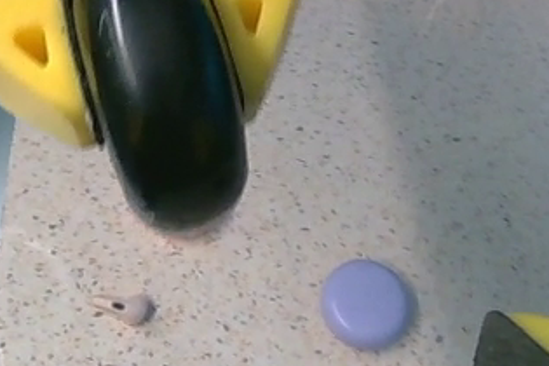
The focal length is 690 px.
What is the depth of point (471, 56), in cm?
50.0
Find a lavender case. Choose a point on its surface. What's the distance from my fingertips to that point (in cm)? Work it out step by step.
Where the fingertips would meet: at (234, 349), depth ~ 9.3 cm
Lavender case: at (366, 302), depth ~ 37.3 cm
Forward = object depth - fingertip depth = 37.3 - 9.3 = 28.0 cm
Right of the fingertips ~ 7.7 cm
Down from the fingertips ~ 7.8 cm
Total distance = sqrt(forward**2 + right**2 + down**2) = sqrt(28.0**2 + 7.7**2 + 7.8**2) = 30.1 cm
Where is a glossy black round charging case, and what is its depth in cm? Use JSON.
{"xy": [161, 89], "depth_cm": 9.1}
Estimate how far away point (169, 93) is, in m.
0.091
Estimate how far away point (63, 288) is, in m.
0.394
